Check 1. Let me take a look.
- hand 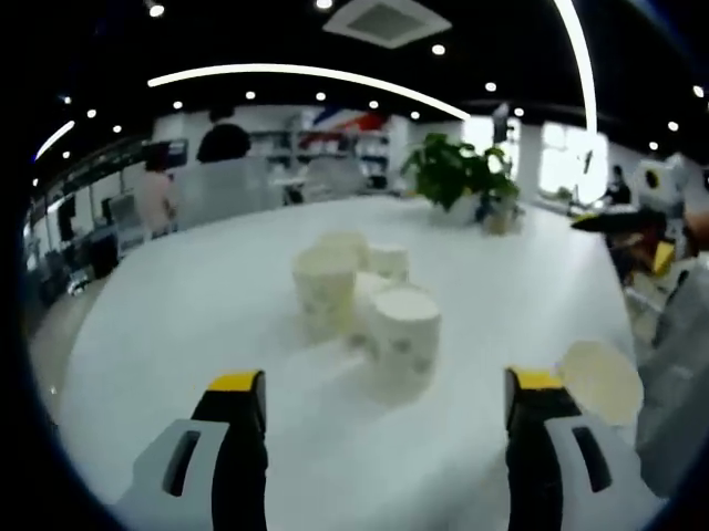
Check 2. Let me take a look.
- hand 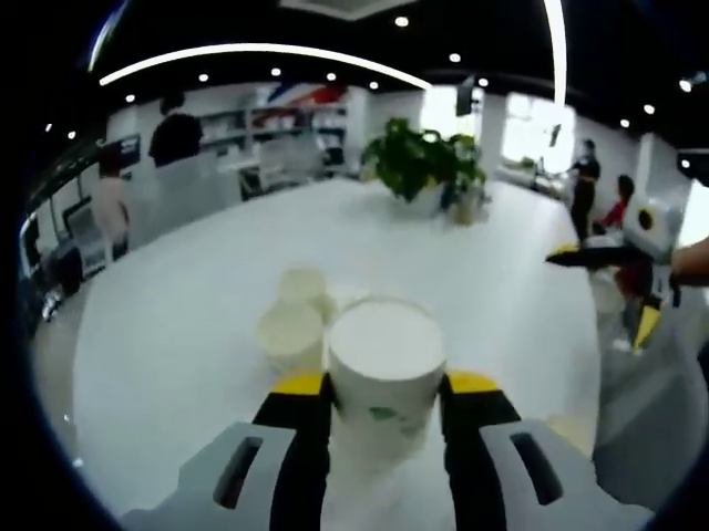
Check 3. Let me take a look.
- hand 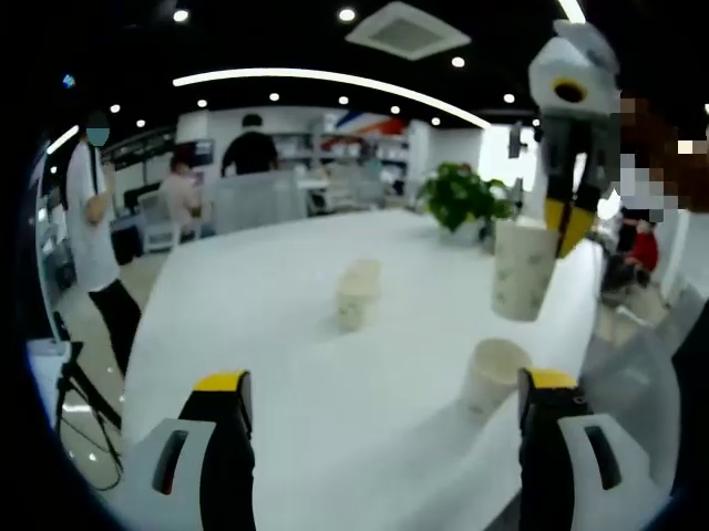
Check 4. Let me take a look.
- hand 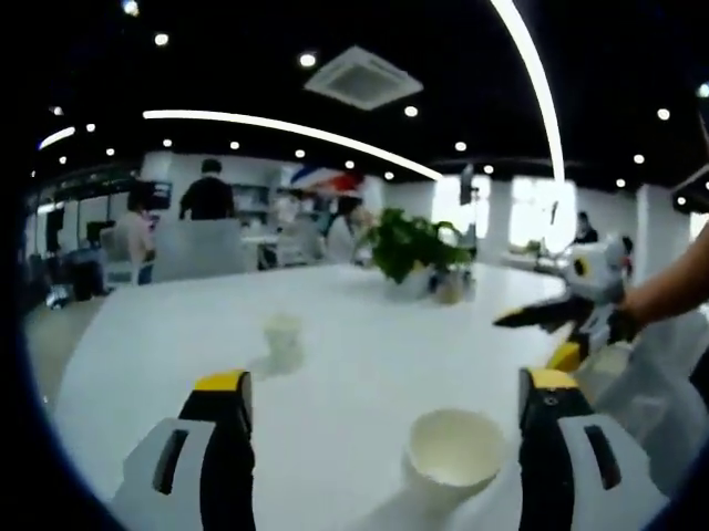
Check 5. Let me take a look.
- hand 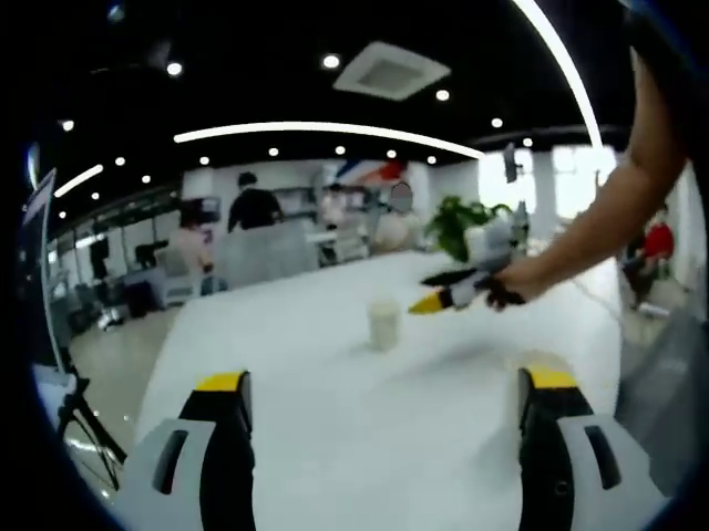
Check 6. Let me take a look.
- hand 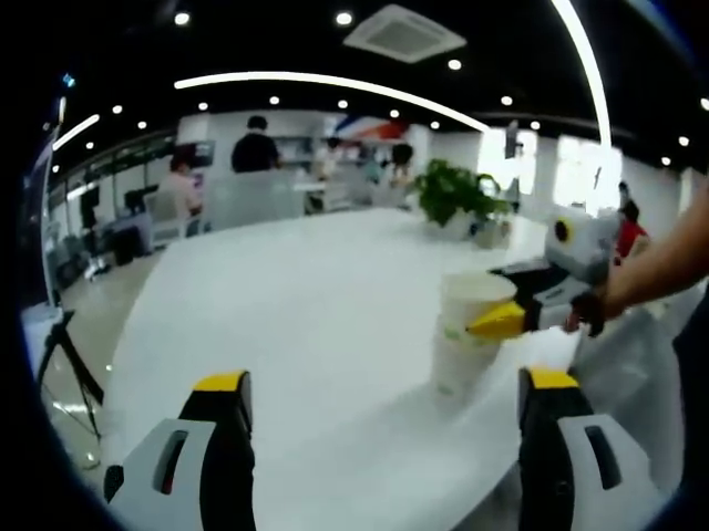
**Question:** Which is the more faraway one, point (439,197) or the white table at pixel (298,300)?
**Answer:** point (439,197)

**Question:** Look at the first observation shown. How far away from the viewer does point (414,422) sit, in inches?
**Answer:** 6.3 inches

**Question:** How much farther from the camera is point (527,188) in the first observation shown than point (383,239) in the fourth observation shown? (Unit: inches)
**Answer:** 136.3 inches

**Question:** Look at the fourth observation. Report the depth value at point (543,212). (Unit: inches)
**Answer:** 165.1 inches

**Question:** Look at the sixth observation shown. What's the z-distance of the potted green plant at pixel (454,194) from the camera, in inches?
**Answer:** 29.4 inches

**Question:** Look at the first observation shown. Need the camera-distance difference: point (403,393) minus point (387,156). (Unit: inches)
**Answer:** -214.7 inches

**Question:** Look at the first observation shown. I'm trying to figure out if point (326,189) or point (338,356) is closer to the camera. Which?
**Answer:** point (338,356)

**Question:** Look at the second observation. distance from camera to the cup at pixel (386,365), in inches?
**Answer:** 3.2 inches

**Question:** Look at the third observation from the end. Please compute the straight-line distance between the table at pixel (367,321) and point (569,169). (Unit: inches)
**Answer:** 220.7 inches

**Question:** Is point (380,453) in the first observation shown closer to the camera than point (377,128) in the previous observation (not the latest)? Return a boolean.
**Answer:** true

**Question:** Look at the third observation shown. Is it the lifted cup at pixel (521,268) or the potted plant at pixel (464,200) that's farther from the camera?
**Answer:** the potted plant

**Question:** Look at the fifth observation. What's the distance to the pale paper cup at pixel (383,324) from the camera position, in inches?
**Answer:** 16.5 inches

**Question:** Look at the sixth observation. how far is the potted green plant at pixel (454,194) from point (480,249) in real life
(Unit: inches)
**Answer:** 8.7 inches

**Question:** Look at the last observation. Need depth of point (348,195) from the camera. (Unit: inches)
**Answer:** 108.6 inches

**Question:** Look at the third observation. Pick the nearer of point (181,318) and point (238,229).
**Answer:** point (181,318)

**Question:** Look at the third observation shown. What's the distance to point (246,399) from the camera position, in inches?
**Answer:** 3.3 inches

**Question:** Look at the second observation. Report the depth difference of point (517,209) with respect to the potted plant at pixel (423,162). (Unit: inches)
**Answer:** 14.6 inches

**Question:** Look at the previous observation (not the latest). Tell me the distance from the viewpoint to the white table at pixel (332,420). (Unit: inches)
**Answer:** 10.7 inches

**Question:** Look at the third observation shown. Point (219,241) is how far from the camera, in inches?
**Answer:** 32.0 inches

